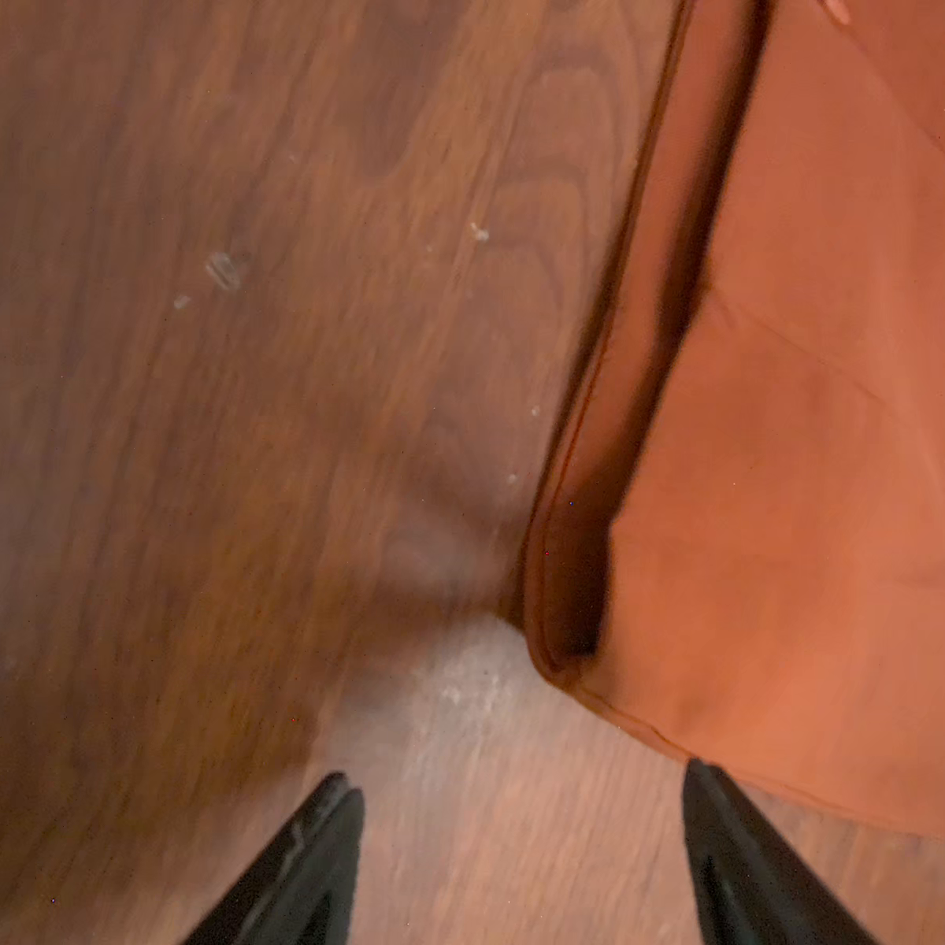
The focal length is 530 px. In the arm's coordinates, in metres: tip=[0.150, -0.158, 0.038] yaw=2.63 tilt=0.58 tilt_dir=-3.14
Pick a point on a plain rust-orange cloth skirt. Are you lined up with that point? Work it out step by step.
Plain rust-orange cloth skirt: pixel (851, 516)
Spot straight below the gripper: (469, 702)
Gap right in the image ~ 0.116 m
Gap up in the image ~ 0.028 m
Image right, in the arm's axes = (cos(yaw), sin(yaw)) = (cos(2.63), sin(2.63)) = (-0.872, 0.490)
Image up, in the arm's axes = (-sin(yaw), cos(yaw)) = (-0.490, -0.872)
Move = gap right * image right + gap up * image up = 0.116 * (-0.872, 0.490) + 0.028 * (-0.490, -0.872) = (-0.115, 0.032) m
Target = tip + move = (0.150, -0.158) + (-0.115, 0.032) = (0.035, -0.126) m
Length of the move = sqrt((-0.115)**2 + 0.032**2) = 0.119 m
Lined up (within 0.02 m)? 0.119 >= 0.02, so no
